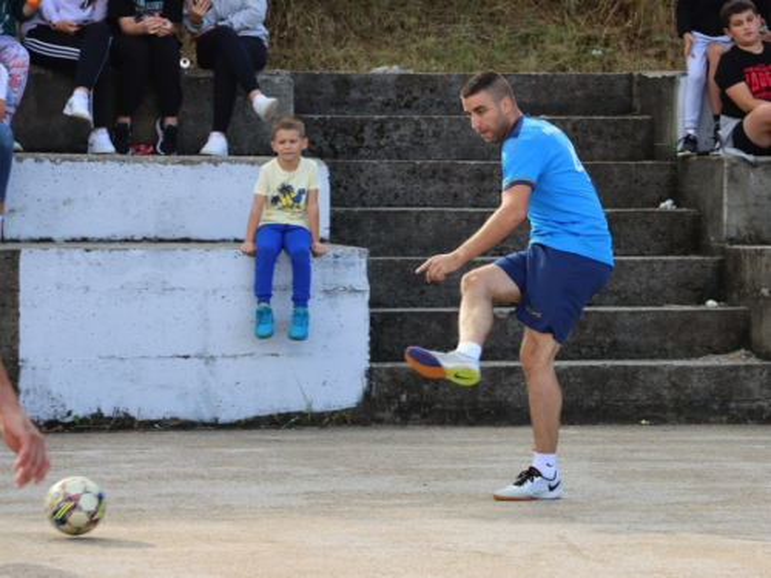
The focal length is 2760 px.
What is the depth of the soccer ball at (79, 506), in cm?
1063.3
